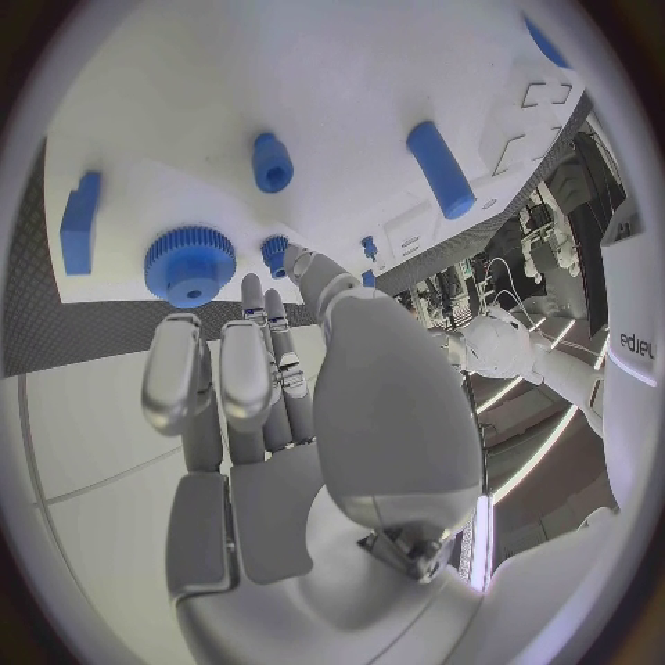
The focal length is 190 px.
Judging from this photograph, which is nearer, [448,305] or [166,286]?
[166,286]

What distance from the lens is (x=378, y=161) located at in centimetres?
8.2

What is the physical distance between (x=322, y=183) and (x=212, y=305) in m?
0.158

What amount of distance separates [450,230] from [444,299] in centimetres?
58.7

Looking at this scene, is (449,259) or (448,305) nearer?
(449,259)

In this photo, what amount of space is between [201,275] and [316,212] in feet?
0.260

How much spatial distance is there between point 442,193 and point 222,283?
142mm

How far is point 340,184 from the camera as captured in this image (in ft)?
0.309

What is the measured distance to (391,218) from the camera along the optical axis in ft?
0.542

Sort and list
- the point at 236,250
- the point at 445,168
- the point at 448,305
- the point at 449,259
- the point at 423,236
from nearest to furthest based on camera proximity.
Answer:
the point at 445,168 < the point at 236,250 < the point at 423,236 < the point at 449,259 < the point at 448,305

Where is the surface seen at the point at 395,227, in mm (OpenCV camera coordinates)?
(72, -88, 176)

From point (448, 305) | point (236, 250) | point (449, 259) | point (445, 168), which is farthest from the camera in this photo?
point (448, 305)

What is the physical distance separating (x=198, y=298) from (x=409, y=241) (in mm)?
232

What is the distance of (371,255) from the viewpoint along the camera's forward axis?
0.188 meters

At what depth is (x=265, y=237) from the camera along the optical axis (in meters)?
0.123

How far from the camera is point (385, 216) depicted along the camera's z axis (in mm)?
161

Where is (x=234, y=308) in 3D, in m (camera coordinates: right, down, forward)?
(-0.114, -0.024, 0.214)

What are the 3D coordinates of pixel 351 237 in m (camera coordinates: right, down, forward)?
(0.024, -0.074, 0.173)

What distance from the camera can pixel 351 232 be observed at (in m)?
0.165

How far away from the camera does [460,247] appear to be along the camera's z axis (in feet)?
1.235

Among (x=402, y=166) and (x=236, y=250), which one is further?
(x=236, y=250)

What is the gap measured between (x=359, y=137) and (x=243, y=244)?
0.093 meters

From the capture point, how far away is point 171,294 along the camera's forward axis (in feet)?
0.290
